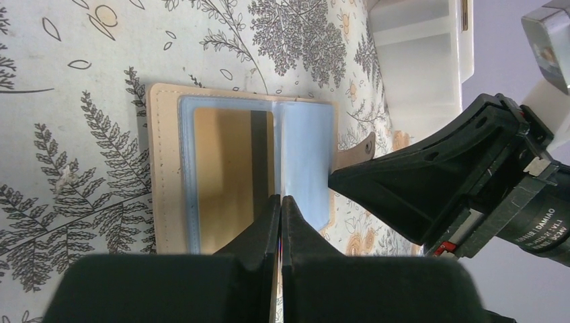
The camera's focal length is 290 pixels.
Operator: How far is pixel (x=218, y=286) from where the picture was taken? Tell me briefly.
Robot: 31 millimeters, roughly.
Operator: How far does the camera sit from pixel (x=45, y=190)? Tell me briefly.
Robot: 95 millimeters, roughly.
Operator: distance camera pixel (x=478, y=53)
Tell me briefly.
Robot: Around 700 millimeters.
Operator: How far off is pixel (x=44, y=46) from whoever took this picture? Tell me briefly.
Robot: About 92 millimeters from the camera.
